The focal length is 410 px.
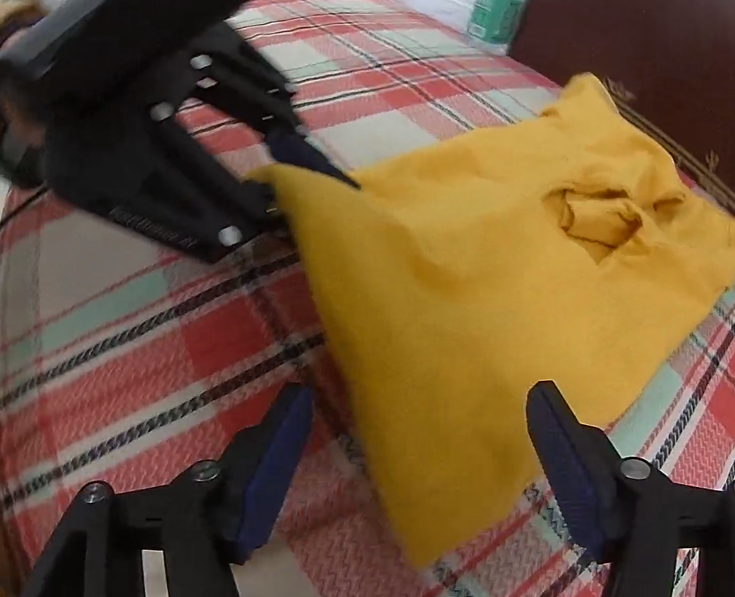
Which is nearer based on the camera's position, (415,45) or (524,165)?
(524,165)

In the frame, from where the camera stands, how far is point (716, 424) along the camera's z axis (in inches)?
6.55

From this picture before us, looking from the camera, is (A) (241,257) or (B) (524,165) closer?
(A) (241,257)

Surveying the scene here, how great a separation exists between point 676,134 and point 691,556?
1.395ft

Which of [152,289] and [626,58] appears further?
[626,58]

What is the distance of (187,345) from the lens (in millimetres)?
178

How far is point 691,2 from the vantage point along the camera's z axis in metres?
0.244

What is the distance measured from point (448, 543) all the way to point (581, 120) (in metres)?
0.319

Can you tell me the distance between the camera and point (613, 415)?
16.7cm

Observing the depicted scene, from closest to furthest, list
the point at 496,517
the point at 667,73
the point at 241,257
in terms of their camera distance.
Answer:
the point at 496,517 → the point at 241,257 → the point at 667,73

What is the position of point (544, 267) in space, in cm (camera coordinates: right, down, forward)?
(9.5, -1.7, 20.8)

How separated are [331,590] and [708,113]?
0.511 metres

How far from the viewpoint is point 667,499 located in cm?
5.6

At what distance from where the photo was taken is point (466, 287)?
0.618 ft

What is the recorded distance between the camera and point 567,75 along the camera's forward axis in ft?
1.406

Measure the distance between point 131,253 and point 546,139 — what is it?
0.298 metres

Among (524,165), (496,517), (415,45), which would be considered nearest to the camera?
(496,517)

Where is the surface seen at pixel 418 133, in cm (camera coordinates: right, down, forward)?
(3.8, -12.8, 30.1)

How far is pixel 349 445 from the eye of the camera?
0.162m

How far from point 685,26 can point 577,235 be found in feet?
1.055

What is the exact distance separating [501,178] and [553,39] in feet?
1.134

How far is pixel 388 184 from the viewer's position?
9.43 inches

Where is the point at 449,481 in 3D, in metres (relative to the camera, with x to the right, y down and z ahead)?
(0.028, 0.067, 0.139)
